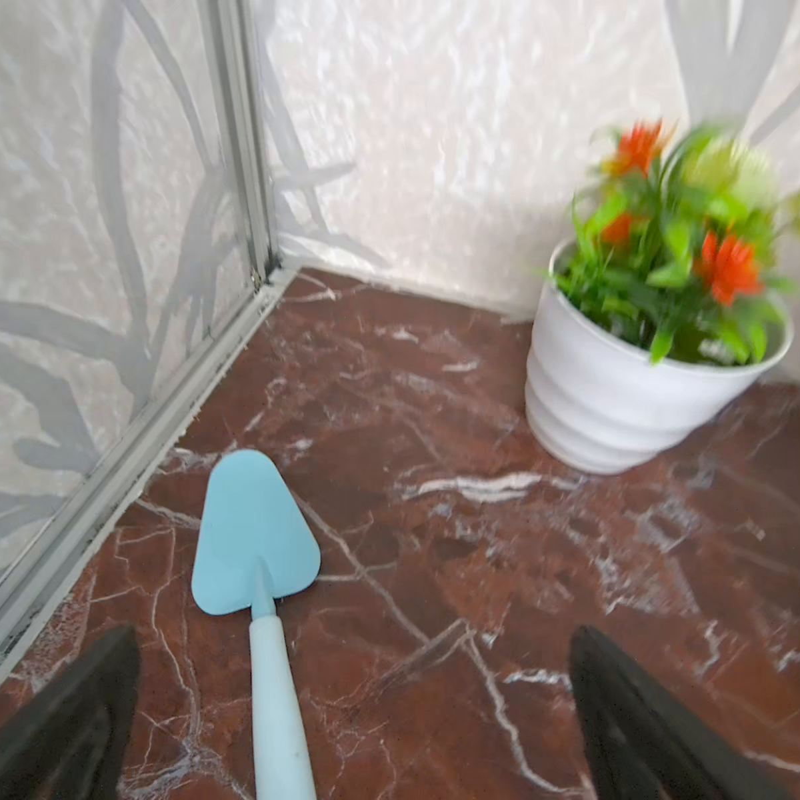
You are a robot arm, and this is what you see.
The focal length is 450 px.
Tell me whether the blue toy shovel @ (253, 533) is left or right of the end effector. Reply in plain English.
Left, judging by the image.
Tell me whether the potted plant @ (649, 333) is left or right of the end effector. Reply in plain English.
Right, judging by the image.
What's the camera's distance to the blue toy shovel @ (253, 533)? Reply in plain English.
Somewhere near 270 mm.
how far up or down should you move the gripper, in its own frame, to line up on the potted plant @ (649, 333)? Reply in plain English.
Move 11 mm up.
In the direction the gripper is pointing, how far off is the potted plant @ (649, 333)? Reply in plain English.
Around 161 mm forward.
